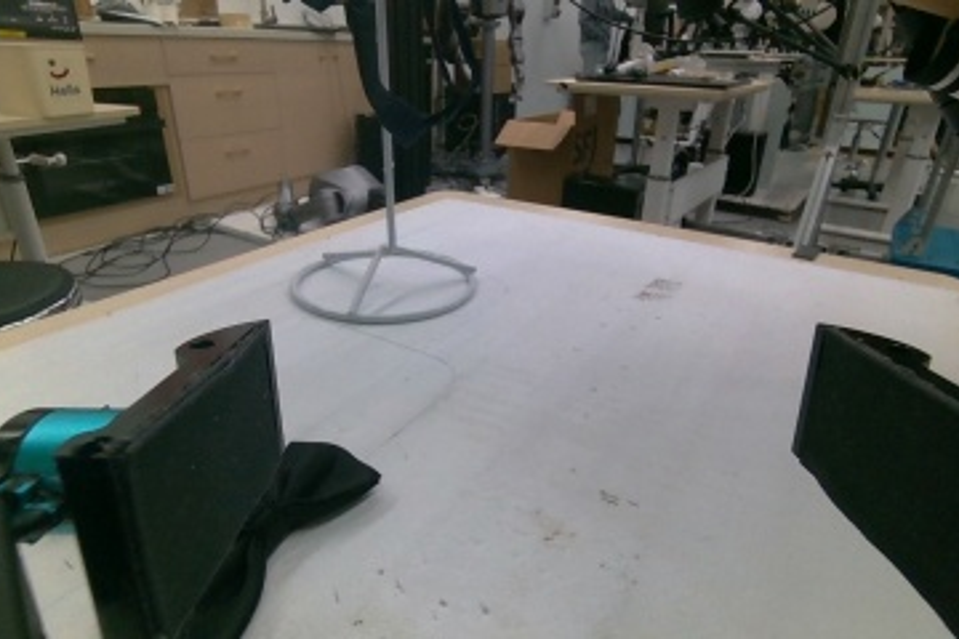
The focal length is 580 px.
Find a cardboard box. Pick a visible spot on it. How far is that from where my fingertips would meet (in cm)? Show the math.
Where the fingertips would meet: at (529, 357), depth ≈ 11.4 cm
Cardboard box: at (33, 67), depth ≈ 122.0 cm
Ahead = object depth - fingertip depth = 122.0 - 11.4 = 110.6 cm
Right of the fingertips ≈ -96.0 cm
Down from the fingertips ≈ -54.3 cm
Straight-line distance = sqrt(ahead^2 + right^2 + down^2) = sqrt(110.6^2 + (-96.0)^2 + (-54.3)^2) = 156.2 cm
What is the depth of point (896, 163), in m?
3.002
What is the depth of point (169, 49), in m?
2.463
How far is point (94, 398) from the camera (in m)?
0.293
